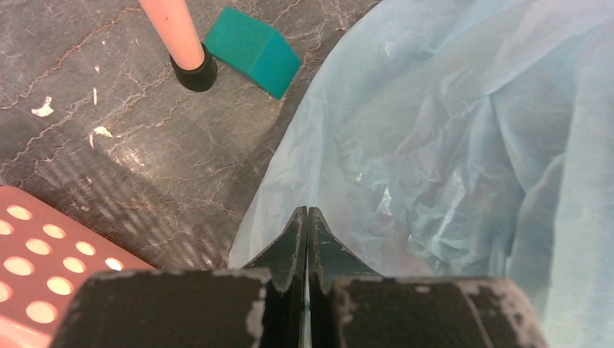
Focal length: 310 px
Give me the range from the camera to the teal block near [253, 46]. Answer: 15.0 cm
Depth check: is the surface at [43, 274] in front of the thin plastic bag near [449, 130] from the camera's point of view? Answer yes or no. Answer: yes
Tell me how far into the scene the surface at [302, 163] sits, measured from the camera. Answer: 16.3 cm
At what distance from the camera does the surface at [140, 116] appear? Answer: 16.1 cm
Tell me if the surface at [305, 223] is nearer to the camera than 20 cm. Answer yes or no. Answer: yes
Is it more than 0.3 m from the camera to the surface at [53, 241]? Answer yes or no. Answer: no
